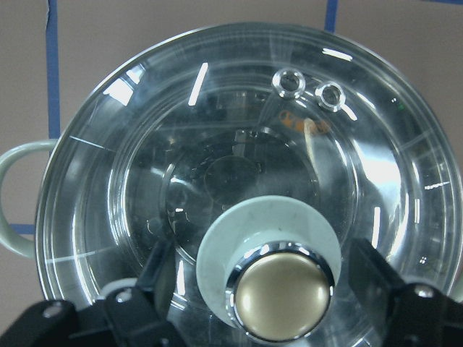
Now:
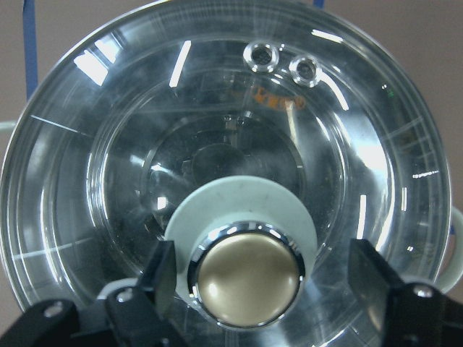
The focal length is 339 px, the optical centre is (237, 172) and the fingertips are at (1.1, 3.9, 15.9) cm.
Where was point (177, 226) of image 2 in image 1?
[210, 244]
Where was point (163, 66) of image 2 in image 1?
[184, 87]
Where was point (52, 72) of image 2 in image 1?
[89, 98]
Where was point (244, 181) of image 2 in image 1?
[274, 200]
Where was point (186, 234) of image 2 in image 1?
[218, 251]
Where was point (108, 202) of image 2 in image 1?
[128, 212]
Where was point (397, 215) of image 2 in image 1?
[410, 227]
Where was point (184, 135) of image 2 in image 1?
[201, 150]
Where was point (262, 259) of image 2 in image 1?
[295, 277]
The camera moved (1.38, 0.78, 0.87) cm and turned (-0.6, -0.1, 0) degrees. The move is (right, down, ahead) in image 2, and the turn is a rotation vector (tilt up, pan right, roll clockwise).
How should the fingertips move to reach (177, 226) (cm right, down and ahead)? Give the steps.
Same point in image 1: (210, 244)
Lens distortion: small
Without the rotation = (210, 244) rotated by (0.6, 0.1, 0) degrees = (211, 240)
Parallax in x = 211 − 177 = 34 px
Pixels from centre = 211 − 237 = -26 px
Depth = (focal length × move right − pixels from centre × move ahead) ÷ parallax = (339 × 1.38 − (-26) × 0.87) ÷ 34 = (467.82 − (-22.62)) ÷ 34 = 490.44 ÷ 34 = 14.4 cm
Right of the camera = (x − centre x) × depth ÷ focal length = (177 − 237) × 14.4 ÷ 339 = -2.5 cm
Down from the camera = (y − centre y) × depth ÷ focal length = (226 − 172) × 14.4 ÷ 339 = 2.3 cm
From the fingertips = (right, down, depth) − fingertips = (-2.5, 2.3, 14.4) − (1.1, 3.9, 15.9) = (-3.6, -1.6, -1.5) cm
Between the fingers? no
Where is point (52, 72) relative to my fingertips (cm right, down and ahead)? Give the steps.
Same point in image 1: (89, 98)
Lens distortion: small
Without the rotation = (89, 98) rotated by (0.6, 0.1, 0) degrees = (89, 94)
Parallax in x = 89 − 52 = 37 px
Pixels from centre = 89 − 237 = -148 px
Depth = (focal length × move right − pixels from centre × move ahead) ÷ parallax = (339 × 1.38 − (-148) × 0.87) ÷ 37 = (467.82 − (-128.76)) ÷ 37 = 596.58 ÷ 37 = 16.1 cm
Right of the camera = (x − centre x) × depth ÷ focal length = (52 − 237) × 16.1 ÷ 339 = -8.8 cm
Down from the camera = (y − centre y) × depth ÷ focal length = (72 − 172) × 16.1 ÷ 339 = -4.7 cm
From the fingertips = (right, down, depth) − fingertips = (-8.8, -4.7, 16.1) − (1.1, 3.9, 15.9) = (-9.9, -8.6, 0.2) cm
Between the fingers? no
